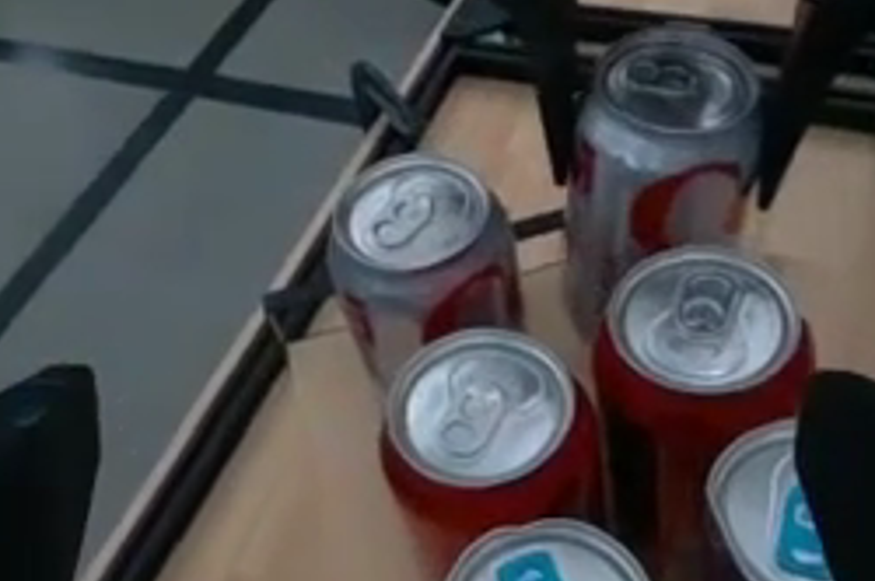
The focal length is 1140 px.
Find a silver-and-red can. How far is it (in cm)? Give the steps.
Location: (491, 449)
Edge pixels: (391, 478), (590, 401)
Size in the image = sqrt((590 - 391)^2 + (478 - 401)^2) = 213 px
Real size ≈ 6.1 cm
Distance from the camera = focal length * real size / size in the image = 1140 * 6.1 / 213 = 32.6 cm
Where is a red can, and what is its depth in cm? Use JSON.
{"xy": [701, 341], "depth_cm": 32.7}
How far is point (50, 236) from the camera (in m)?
2.07
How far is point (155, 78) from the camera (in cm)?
234.8
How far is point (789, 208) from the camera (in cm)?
69.9
